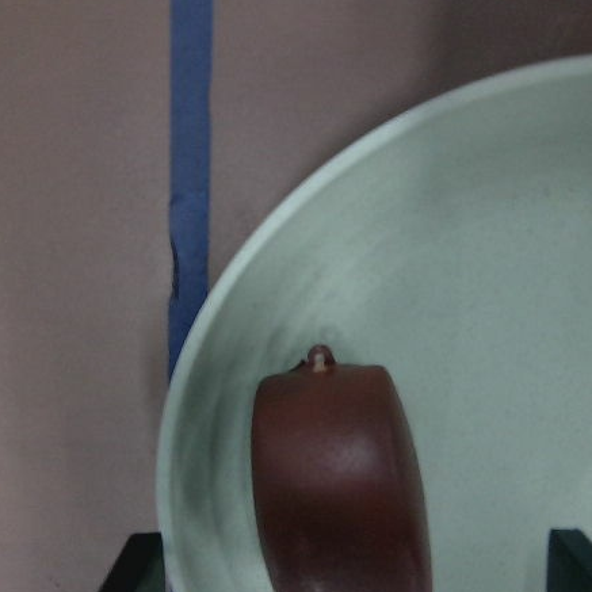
Input: How far across, left or right, is the glossy dark reddish-brown oblong bun from the jaws? I need it in cm.
Output: left: 0.5 cm
Input: Say whether I should move up or down, in my camera's view, to point at the glossy dark reddish-brown oblong bun.
Output: up
Input: What depth does the camera see the glossy dark reddish-brown oblong bun at? I need it in cm.
Output: 13.0 cm
